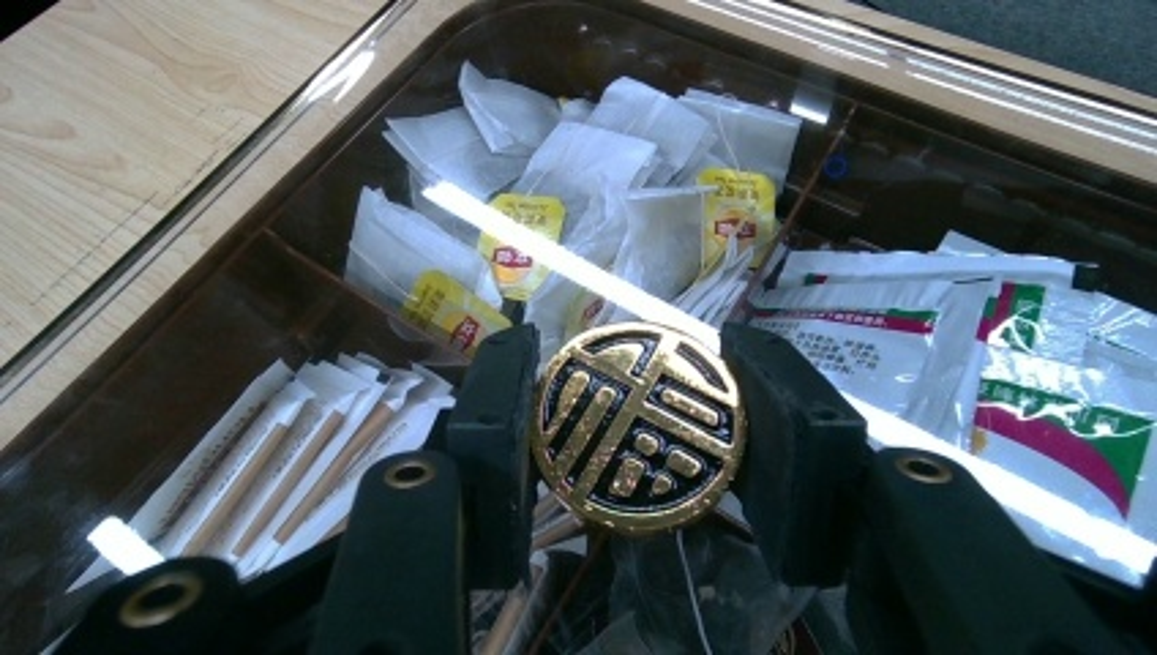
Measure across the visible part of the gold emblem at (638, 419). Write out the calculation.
Physical span ≈ 2.9 cm
Edges: (638, 323), (638, 530)
Span in the image = 530 - 323 = 207 px
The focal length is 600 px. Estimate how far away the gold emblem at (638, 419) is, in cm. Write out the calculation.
Depth = focal length · physical span / span in the image = 600 · 2.9 / 207 = 8.4 cm
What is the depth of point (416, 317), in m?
0.17
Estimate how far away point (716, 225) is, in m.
0.18
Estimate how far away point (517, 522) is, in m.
0.07
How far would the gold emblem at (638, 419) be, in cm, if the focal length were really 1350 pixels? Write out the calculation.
Depth = focal length · physical span / span in the image = 1350 · 2.9 / 207 = 18.9 cm
